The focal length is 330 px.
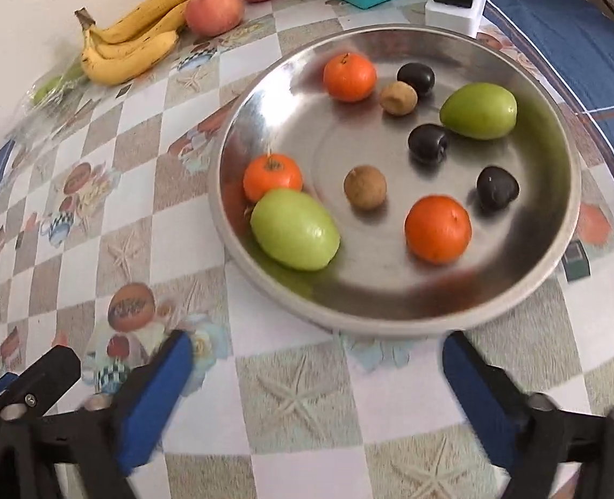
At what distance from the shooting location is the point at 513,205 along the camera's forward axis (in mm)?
171

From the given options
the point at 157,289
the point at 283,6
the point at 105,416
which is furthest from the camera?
the point at 283,6

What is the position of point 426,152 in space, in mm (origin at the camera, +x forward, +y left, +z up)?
(186, -72, 59)

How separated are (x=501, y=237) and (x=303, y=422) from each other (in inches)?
6.04

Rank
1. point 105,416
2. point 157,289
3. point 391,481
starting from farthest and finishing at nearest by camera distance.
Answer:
point 157,289 > point 391,481 > point 105,416

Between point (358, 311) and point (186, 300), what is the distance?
4.69 inches

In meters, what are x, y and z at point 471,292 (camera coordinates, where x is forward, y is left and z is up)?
(0.154, -0.085, -0.022)

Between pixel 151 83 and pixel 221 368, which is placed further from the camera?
pixel 151 83

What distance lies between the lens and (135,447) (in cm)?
6.5

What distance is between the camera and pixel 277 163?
0.192 m

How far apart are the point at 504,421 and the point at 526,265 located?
103 mm

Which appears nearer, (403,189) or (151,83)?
(403,189)

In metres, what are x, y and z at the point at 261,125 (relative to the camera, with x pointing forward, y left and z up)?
(0.228, 0.034, 0.090)

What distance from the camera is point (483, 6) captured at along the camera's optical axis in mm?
238

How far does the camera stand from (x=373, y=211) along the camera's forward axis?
0.198 metres

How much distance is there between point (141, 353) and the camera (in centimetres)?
20.5

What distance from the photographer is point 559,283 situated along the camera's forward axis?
0.149 metres

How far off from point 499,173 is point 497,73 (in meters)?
0.090

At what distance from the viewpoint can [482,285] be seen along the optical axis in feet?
0.508

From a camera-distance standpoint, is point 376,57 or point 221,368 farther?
point 376,57

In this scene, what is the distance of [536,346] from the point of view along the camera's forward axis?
143 millimetres

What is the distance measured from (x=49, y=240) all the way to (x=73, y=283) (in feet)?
0.299

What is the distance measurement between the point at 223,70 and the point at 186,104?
0.169 ft
